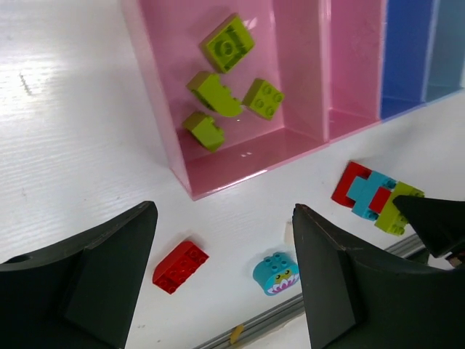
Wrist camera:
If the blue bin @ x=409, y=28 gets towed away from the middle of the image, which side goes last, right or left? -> Left
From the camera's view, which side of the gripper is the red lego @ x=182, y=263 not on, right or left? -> Right
